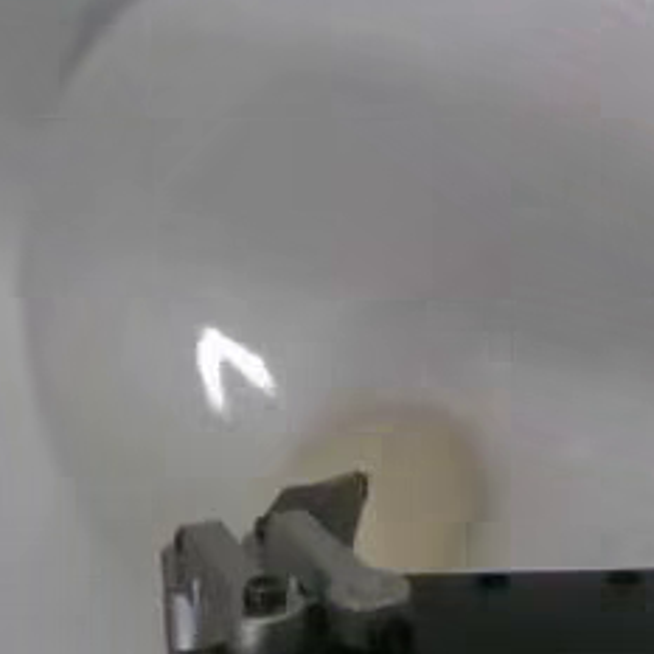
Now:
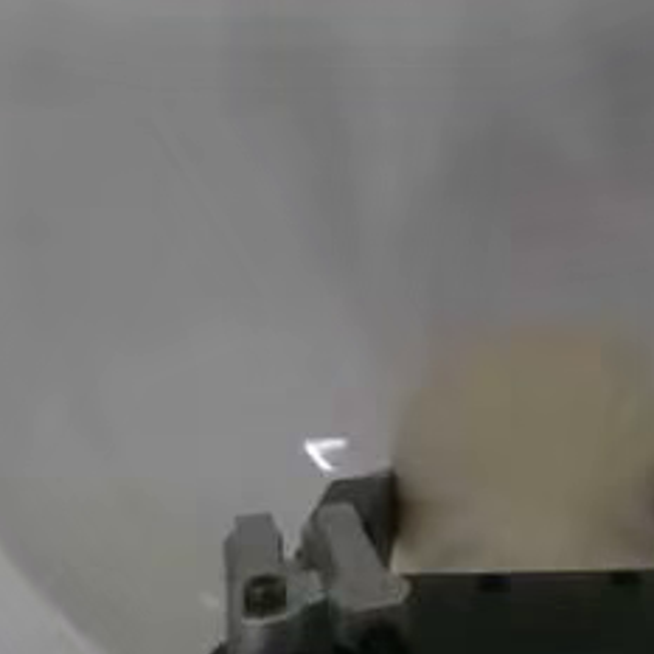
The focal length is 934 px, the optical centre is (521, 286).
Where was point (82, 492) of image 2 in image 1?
[103, 440]
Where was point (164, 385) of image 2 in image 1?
[172, 384]
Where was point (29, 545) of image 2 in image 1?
[59, 465]
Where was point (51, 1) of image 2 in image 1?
[161, 122]
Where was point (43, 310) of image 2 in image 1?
[107, 318]
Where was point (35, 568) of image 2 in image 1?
[59, 480]
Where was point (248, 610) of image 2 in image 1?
on the gripper
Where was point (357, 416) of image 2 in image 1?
[293, 435]
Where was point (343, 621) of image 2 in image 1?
on the gripper
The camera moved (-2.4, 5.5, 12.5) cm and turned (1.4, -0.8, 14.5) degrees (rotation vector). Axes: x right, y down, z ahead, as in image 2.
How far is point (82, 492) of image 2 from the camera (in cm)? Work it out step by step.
Same point in image 1: (103, 440)
Lens distortion: small
Without the rotation = (103, 440) rotated by (-1.4, 0.8, -14.5) degrees = (171, 561)
Shift in x = 171 - 82 = 89 px
Pixels from centre = 171 - 521 = -350 px
Depth = (focal length * move right - pixels from centre * move ahead) / shift = (934 * (-2.4) - (-350) * 12.5) / 89 = (-2241.6 - (-4375)) / 89 = 2133.4 / 89 = 24.0 cm
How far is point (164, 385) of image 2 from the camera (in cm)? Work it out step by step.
Same point in image 1: (172, 384)
Lens distortion: small
Without the rotation = (172, 384) rotated by (-1.4, 0.8, -14.5) degrees = (224, 489)
Shift in y = 489 - 385 = 104 px
Pixels from centre = 489 - 286 = 203 px
Depth = (focal length * move down - pixels from centre * move ahead) / shift = (934 * 5.5 - 203 * 12.5) / 104 = (5137 - 2537.5) / 104 = 2599.5 / 104 = 25.0 cm
